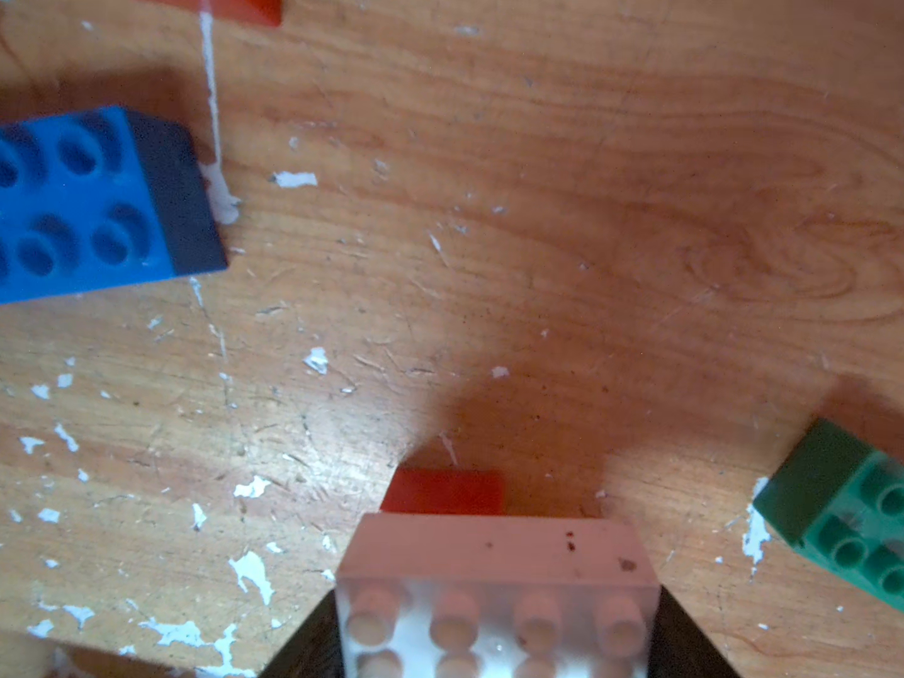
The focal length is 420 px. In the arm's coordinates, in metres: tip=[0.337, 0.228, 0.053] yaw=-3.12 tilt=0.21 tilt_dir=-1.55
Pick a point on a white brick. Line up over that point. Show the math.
White brick: at (490, 555)
Spot straight below the gripper: (502, 611)
Gap right in the picture ~ -0.003 m
Gap up in the picture ~ 0.021 m
Picture right, in the arm's axes = (cos(yaw), sin(yaw)) = (cos(-3.12), sin(-3.12)) = (-1.000, -0.022)
Picture up, in the arm's axes = (-sin(yaw), cos(yaw)) = (0.022, -1.000)
Move = gap right * picture right + gap up * picture up = -0.003 * (-1.000, -0.022) + 0.021 * (0.022, -1.000) = (0.003, -0.021) m
Goal = tip + move = (0.337, 0.228) + (0.003, -0.021) = (0.340, 0.207) m
Length of the move = sqrt(0.003**2 + (-0.021)**2) = 0.021 m
Lined up to begin with (within 0.02 m)? 0.021 >= 0.02, so no
